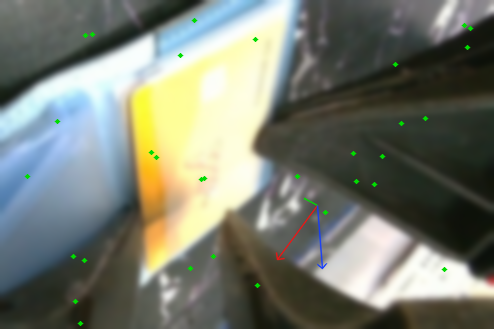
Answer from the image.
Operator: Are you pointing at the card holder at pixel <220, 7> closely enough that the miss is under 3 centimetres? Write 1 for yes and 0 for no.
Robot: 0
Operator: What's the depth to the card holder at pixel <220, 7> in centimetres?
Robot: About 12.2 centimetres.
